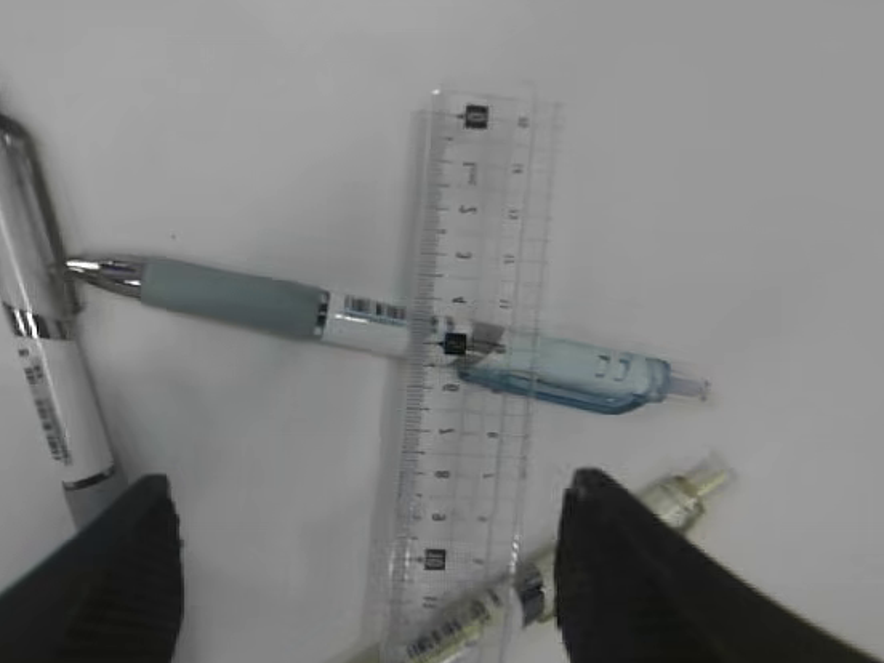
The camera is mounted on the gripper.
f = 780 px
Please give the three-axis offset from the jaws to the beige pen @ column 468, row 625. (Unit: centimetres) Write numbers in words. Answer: two centimetres right / seven centimetres down / four centimetres forward
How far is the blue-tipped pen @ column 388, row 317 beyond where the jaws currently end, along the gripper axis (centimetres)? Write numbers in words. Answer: six centimetres
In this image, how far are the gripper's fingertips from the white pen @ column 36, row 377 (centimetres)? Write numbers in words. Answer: nine centimetres
